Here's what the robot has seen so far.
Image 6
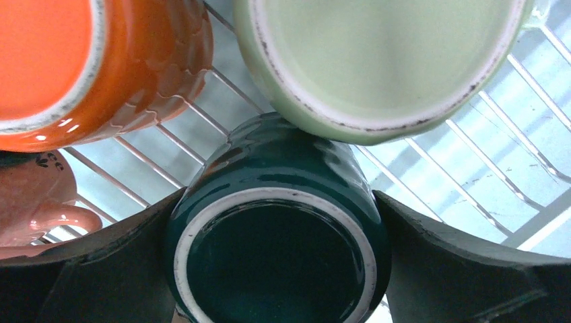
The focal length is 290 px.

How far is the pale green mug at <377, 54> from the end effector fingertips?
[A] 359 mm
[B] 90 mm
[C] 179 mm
B
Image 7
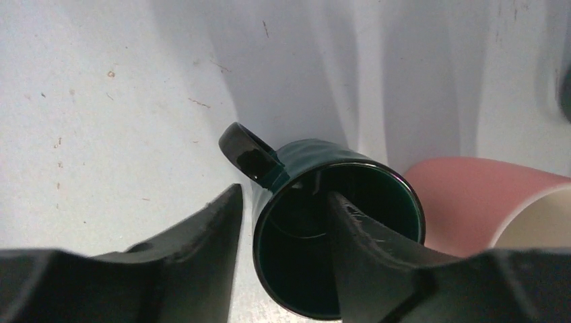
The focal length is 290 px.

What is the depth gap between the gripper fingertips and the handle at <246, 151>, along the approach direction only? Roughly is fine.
10 mm
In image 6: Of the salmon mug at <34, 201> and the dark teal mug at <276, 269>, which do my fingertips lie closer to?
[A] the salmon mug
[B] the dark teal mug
B
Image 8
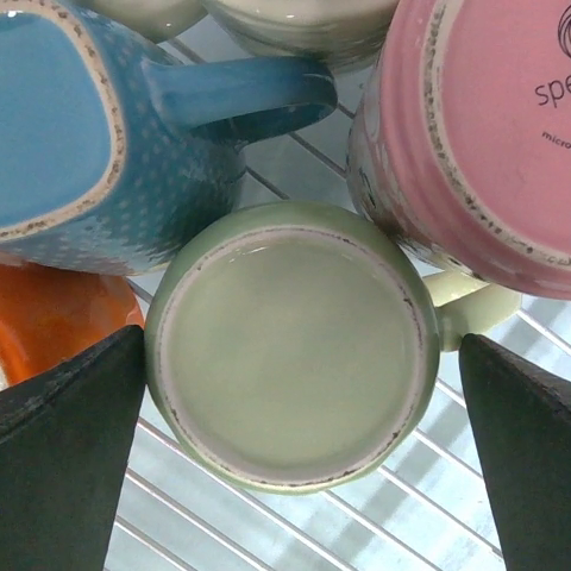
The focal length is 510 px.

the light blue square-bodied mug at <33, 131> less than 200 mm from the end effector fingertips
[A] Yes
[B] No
A
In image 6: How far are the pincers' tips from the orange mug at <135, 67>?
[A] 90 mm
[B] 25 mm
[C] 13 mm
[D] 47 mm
A
